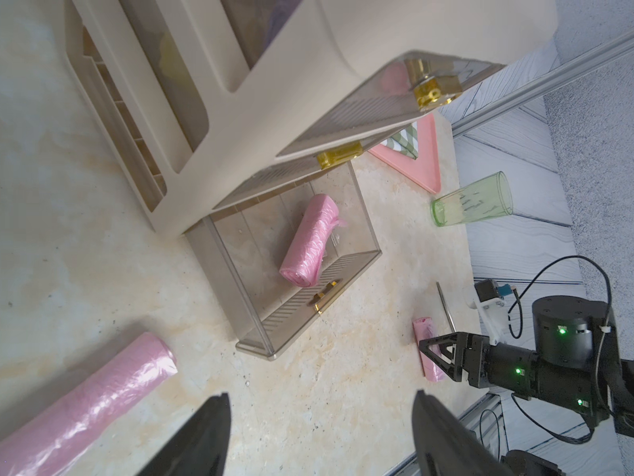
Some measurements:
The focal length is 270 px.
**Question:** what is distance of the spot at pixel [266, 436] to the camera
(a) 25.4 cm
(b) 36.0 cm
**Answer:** (a)

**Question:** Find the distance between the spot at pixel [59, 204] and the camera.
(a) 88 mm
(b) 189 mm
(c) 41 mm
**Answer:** (b)

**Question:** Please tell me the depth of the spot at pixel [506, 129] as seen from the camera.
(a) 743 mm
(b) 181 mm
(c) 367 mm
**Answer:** (a)

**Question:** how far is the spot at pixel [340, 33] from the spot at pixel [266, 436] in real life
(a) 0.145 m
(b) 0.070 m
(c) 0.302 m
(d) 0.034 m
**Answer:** (c)

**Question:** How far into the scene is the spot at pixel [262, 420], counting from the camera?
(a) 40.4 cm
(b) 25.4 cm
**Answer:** (b)

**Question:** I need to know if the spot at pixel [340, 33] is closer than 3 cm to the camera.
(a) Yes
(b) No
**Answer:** (b)

